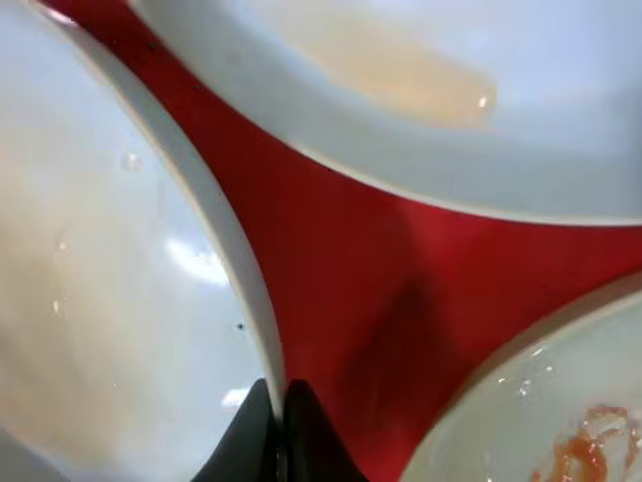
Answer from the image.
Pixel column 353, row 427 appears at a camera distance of 5.1 in.
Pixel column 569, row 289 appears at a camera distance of 4.1 in.
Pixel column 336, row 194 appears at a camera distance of 4.2 in.
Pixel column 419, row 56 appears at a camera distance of 3.5 in.
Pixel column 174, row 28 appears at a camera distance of 3.8 in.
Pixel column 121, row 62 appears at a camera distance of 4.0 in.
